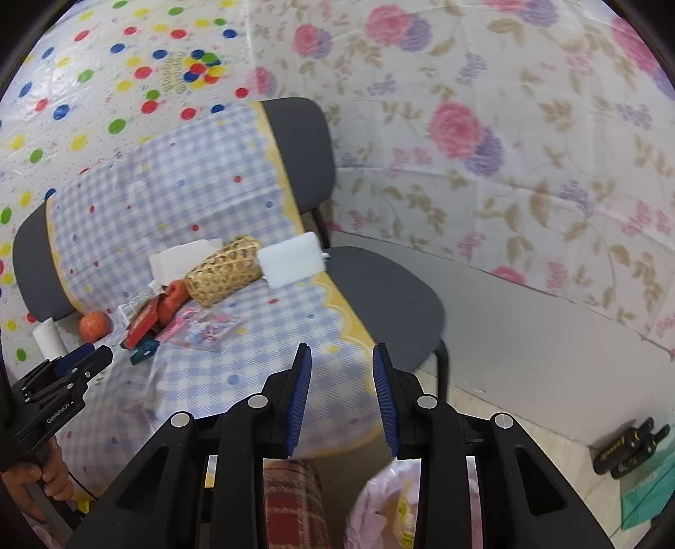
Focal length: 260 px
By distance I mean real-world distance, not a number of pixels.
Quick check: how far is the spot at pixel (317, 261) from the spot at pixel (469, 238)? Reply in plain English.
Best guess: 306mm.

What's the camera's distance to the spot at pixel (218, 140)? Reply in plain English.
It's about 428mm away.

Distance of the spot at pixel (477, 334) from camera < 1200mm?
yes

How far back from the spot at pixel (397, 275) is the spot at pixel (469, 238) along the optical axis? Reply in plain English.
About 80mm further away.

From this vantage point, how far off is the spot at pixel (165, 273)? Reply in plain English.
The spot at pixel (165, 273) sits about 458mm away.

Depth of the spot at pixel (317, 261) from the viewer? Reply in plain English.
437mm, roughly.

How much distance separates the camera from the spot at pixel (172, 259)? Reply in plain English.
I'd estimate 457mm.

